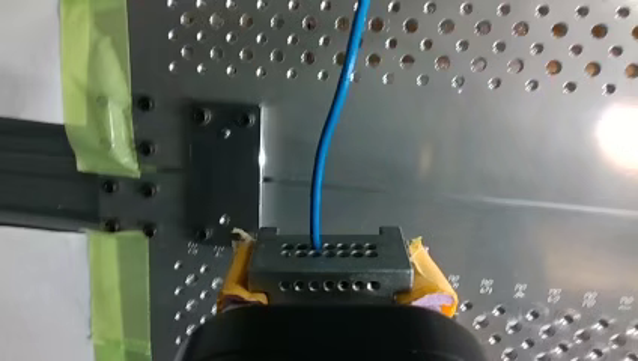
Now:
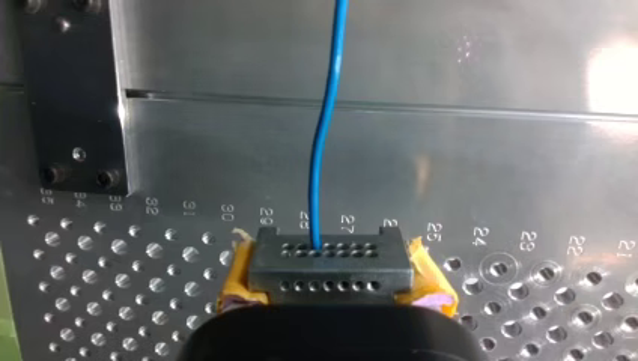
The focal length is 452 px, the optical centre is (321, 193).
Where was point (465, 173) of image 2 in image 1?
[510, 244]
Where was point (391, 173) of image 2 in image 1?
[455, 242]
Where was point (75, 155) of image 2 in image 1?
[222, 219]
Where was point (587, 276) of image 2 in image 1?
[598, 321]
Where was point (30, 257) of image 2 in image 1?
[172, 294]
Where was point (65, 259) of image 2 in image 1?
[199, 296]
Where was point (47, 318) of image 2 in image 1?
[177, 341]
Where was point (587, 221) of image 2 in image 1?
[597, 282]
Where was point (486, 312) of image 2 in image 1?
[524, 346]
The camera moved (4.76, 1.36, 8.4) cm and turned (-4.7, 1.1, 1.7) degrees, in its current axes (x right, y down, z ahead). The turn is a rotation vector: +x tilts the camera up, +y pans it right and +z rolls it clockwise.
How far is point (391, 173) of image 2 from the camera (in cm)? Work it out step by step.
Match in image 1: (455, 242)
Lens distortion: small
With the camera's turn undone = (455, 242) rotated by (4.7, -1.1, -1.7) degrees = (446, 201)
Parallax in x = 446 − 391 = 55 px
Pixels from centre = 446 − 321 = 125 px
Depth = (focal length × move right − pixels from centre × move ahead) / parallax = (452 × 4.76 − 125 × 8.4) / 55 = (2151.52 − 1050) / 55 = 1101.52 / 55 = 20.0 cm
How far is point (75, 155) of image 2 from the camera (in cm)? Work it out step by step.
Match in image 1: (222, 219)
Lens distortion: small
With the camera's turn undone = (222, 219) rotated by (4.7, -1.1, -1.7) degrees = (213, 185)
Parallax in x = 213 − 75 = 138 px
Pixels from centre = 213 − 321 = -108 px
Depth = (focal length × move right − pixels from centre × move ahead) / parallax = (452 × 4.76 − (-108) × 8.4) / 138 = (2151.52 − (-907.2)) / 138 = 3058.72 / 138 = 22.2 cm
